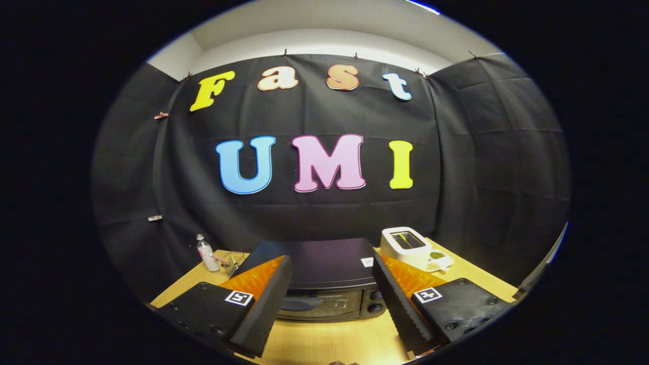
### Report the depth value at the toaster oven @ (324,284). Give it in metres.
0.249 metres.

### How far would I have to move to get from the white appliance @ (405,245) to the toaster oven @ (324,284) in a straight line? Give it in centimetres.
29.3 centimetres.

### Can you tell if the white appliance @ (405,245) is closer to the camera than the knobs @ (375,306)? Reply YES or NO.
NO.

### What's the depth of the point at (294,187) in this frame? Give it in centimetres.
78.3 centimetres.

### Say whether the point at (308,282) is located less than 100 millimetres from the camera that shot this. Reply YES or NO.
NO.

